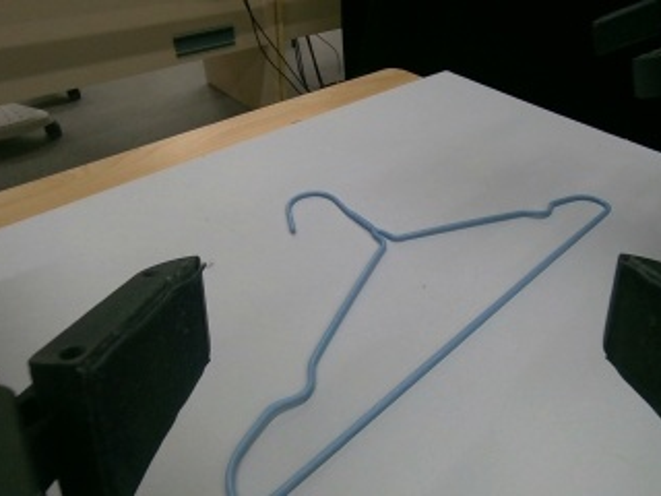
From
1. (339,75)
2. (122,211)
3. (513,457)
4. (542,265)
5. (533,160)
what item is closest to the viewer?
(513,457)

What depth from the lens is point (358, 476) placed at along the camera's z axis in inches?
9.04

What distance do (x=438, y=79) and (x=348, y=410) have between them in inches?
20.58

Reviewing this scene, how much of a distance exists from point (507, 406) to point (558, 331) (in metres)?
0.075

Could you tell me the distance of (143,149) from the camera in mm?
512

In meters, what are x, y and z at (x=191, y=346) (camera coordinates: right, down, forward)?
(-0.027, 0.019, 0.089)

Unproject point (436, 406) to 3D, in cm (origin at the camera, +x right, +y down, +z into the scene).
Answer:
(6.2, 9.2, 25.8)

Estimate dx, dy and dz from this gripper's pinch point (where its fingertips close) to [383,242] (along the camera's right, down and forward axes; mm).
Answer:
(26, -12, 253)

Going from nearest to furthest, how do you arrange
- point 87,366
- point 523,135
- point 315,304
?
point 87,366
point 315,304
point 523,135

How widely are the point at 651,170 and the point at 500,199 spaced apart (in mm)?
186

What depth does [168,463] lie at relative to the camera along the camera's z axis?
236 millimetres

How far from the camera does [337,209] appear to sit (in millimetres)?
401

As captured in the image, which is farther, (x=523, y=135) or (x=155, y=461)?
(x=523, y=135)

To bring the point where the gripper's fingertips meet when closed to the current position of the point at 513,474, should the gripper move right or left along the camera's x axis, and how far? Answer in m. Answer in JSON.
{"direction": "right", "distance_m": 0.079}

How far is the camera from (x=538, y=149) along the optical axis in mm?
482

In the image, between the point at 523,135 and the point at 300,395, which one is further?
the point at 523,135

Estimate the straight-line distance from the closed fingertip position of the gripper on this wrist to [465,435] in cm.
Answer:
17.3

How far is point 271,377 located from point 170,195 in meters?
0.218

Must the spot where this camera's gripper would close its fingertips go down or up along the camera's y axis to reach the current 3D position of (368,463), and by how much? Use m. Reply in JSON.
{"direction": "down", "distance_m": 0.106}

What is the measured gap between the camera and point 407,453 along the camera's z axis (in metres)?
0.237

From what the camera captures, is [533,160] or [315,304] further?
[533,160]

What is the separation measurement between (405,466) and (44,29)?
4.630 ft

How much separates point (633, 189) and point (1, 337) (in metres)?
0.538

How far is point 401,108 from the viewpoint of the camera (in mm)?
556

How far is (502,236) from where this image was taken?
37.3 cm

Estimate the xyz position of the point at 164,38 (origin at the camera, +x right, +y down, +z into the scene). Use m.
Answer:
(-0.502, -0.637, 1.389)

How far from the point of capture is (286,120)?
1.865 feet
